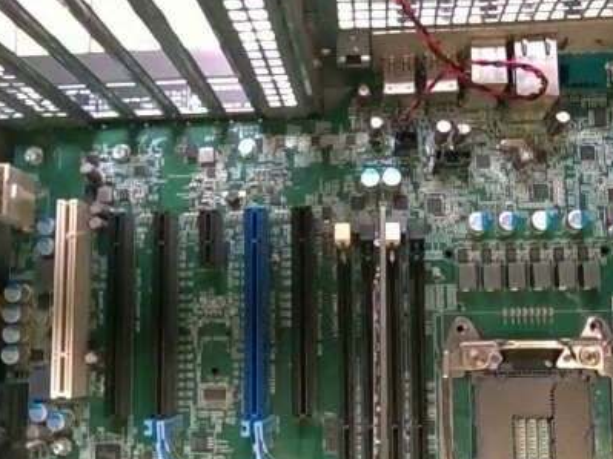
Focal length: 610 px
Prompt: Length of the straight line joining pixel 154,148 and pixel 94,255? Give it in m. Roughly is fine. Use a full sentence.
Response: The segment joining pixel 154,148 and pixel 94,255 has a length of 0.06 m.

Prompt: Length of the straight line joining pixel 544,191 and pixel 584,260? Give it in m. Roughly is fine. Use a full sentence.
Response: The segment joining pixel 544,191 and pixel 584,260 has a length of 0.03 m.

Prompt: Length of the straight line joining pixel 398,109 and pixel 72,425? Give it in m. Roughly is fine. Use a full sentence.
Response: The segment joining pixel 398,109 and pixel 72,425 has a length of 0.20 m.

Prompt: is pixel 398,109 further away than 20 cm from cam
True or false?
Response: true

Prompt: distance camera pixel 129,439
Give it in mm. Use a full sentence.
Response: The distance between the lens and pixel 129,439 is 262 mm.

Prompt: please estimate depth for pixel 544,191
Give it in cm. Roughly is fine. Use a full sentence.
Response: The estimated depth of pixel 544,191 from the camera is 26 cm.

